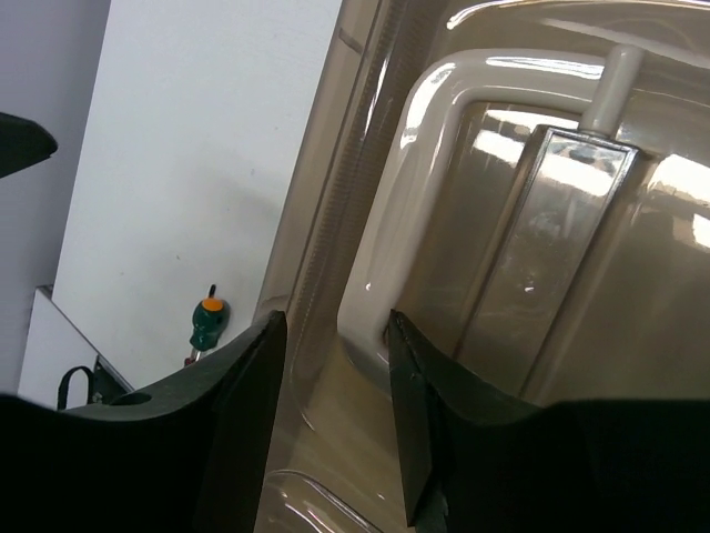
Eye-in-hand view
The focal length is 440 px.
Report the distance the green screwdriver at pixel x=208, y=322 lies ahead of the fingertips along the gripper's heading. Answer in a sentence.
The forward distance from the fingertips along the tool axis to the green screwdriver at pixel x=208, y=322 is 6.8 inches.

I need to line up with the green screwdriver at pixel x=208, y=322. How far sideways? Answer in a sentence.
The TCP must translate sideways to align with the green screwdriver at pixel x=208, y=322, by 6.1 inches to the left.

